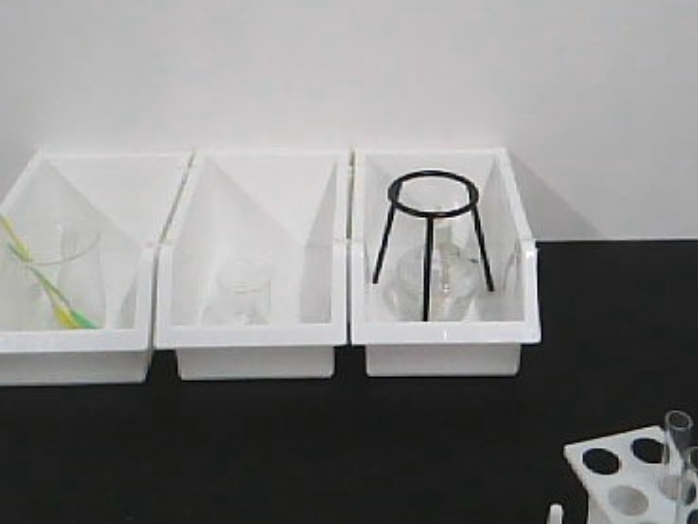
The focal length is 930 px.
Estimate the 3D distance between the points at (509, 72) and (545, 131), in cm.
7.4
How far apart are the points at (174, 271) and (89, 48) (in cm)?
25.4
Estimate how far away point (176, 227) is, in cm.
80.5
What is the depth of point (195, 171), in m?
0.911
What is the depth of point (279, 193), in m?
0.942
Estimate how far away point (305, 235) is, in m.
0.963
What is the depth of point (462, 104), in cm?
92.6
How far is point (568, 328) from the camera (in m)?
0.872
